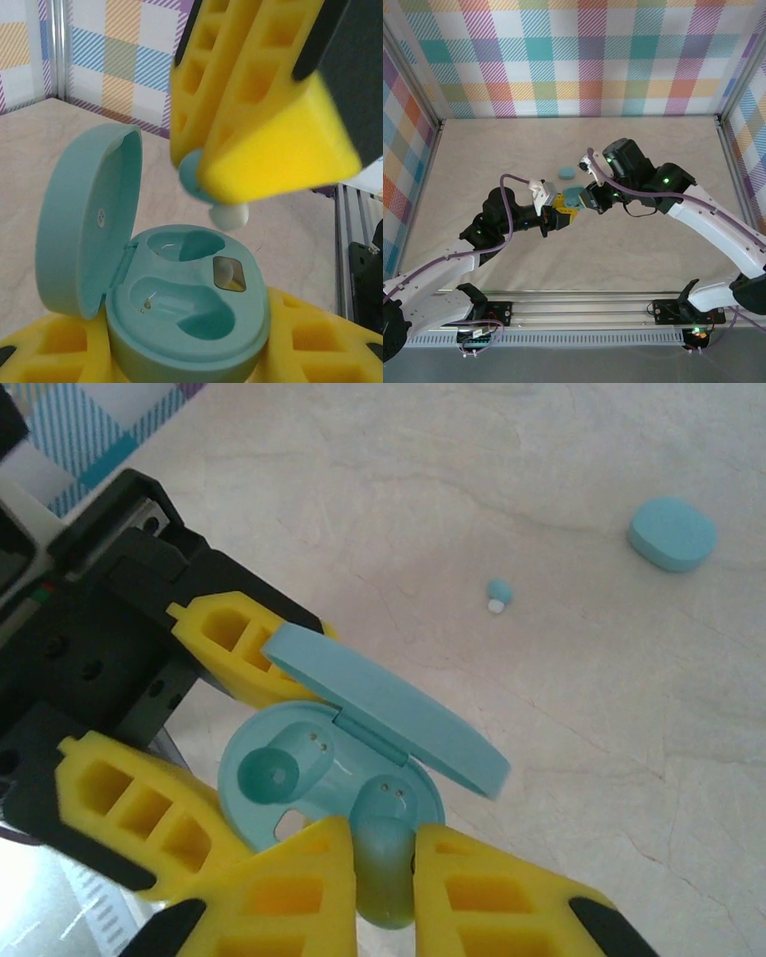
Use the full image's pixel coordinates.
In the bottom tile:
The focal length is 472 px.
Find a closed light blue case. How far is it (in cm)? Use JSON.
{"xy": [671, 534], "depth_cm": 34.1}
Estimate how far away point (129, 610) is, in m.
0.126
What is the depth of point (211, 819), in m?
0.112
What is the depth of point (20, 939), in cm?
41.9
